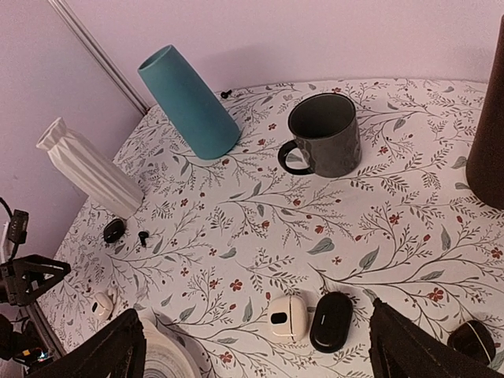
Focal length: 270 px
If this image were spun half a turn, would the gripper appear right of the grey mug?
yes

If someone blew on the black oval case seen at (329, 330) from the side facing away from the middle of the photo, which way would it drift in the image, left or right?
left

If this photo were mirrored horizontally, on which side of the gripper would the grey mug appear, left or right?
left

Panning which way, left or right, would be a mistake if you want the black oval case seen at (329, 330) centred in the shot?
left

